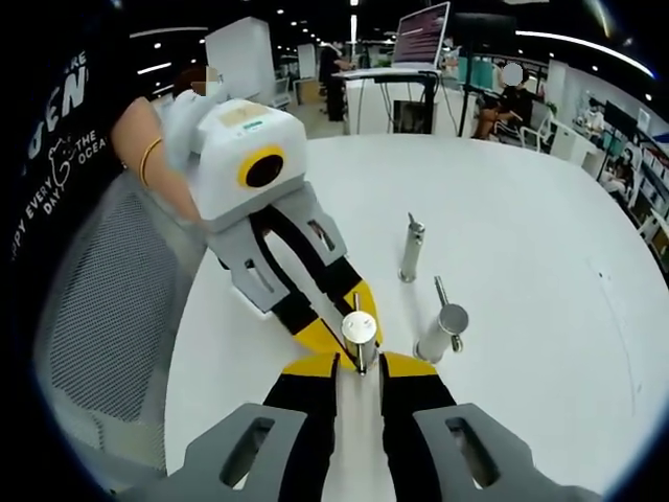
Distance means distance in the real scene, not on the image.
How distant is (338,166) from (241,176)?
310 millimetres

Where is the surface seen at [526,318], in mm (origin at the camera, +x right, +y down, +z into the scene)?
(178, 63, 163)

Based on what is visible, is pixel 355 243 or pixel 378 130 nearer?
pixel 355 243

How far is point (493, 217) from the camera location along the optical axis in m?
0.264

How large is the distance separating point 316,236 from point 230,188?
0.224 ft

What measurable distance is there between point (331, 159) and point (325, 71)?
3243 millimetres

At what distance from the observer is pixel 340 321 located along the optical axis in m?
0.185

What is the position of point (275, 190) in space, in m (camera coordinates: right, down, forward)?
(-0.045, -0.040, 0.128)

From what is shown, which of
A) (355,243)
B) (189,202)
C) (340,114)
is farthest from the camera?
(340,114)

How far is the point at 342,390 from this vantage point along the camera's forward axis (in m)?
0.146

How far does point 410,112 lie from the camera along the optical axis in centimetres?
181.7

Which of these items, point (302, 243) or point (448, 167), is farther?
point (448, 167)

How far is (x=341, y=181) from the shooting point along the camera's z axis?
1.115ft

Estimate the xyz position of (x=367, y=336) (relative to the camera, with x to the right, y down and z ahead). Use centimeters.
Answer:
(1.0, 4.2, 11.0)

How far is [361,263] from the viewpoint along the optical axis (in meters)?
0.228

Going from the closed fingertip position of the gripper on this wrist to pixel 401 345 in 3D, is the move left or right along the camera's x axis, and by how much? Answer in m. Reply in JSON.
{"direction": "right", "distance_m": 0.040}

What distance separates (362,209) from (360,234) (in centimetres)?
4.9

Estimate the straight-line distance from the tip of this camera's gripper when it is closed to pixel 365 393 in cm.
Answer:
4.6

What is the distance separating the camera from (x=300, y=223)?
149mm

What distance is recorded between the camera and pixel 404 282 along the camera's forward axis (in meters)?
0.207

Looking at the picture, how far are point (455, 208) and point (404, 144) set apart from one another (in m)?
0.243

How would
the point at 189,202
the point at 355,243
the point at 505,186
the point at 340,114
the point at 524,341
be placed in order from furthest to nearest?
the point at 340,114 > the point at 505,186 > the point at 355,243 > the point at 524,341 > the point at 189,202

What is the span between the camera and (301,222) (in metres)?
0.149

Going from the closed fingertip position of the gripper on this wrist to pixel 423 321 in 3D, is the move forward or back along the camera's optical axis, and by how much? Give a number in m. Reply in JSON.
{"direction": "forward", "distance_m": 0.053}

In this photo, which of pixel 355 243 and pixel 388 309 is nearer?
pixel 388 309

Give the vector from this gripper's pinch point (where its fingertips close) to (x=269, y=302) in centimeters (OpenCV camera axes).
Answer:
(-5.1, -3.3, 0.0)

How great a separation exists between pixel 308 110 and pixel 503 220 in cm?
470.6
